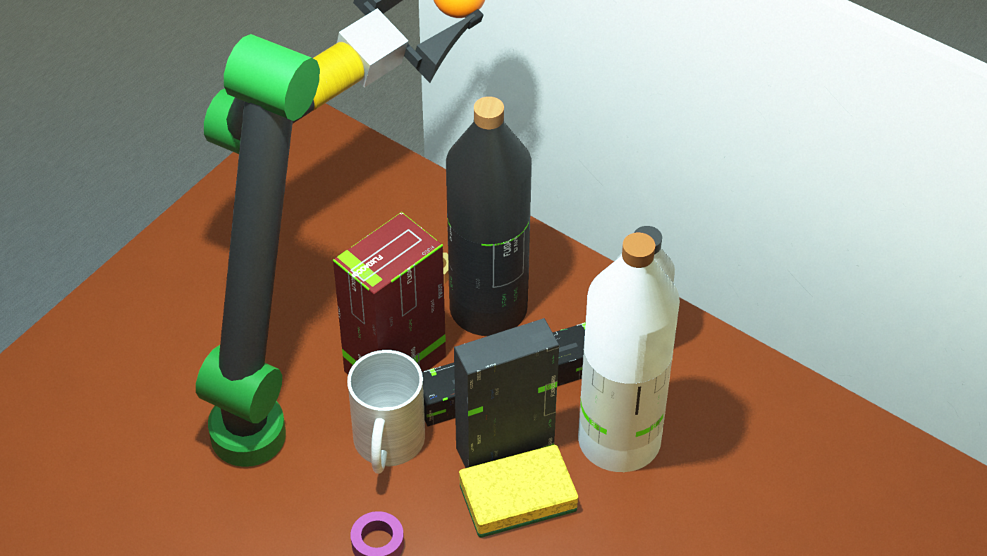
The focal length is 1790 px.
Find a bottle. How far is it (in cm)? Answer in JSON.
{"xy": [488, 224], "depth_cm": 183.6}
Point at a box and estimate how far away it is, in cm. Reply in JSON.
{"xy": [506, 393], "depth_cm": 177.6}
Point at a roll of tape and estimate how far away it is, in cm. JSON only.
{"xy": [374, 525], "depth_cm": 181.0}
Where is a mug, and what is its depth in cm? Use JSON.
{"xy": [386, 425], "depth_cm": 181.2}
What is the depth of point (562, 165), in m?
2.420
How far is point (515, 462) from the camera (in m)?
1.839
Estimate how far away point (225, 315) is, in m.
1.758
